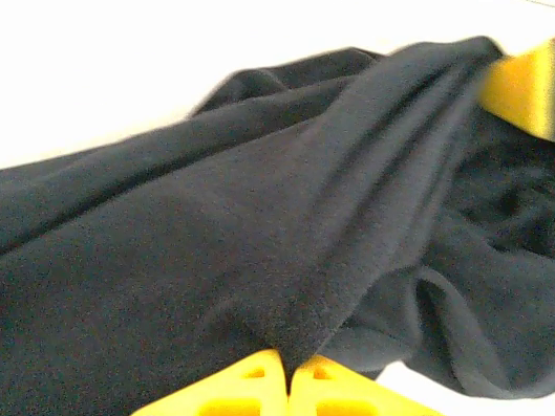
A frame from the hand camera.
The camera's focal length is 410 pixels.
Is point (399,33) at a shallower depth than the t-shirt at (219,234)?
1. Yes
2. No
2
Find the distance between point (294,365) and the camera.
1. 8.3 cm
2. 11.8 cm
1
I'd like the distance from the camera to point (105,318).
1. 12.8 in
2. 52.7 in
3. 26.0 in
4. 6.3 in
4
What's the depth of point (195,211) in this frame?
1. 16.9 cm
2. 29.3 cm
1
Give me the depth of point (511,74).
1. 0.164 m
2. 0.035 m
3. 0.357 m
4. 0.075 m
1
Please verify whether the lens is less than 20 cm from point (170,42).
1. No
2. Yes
1
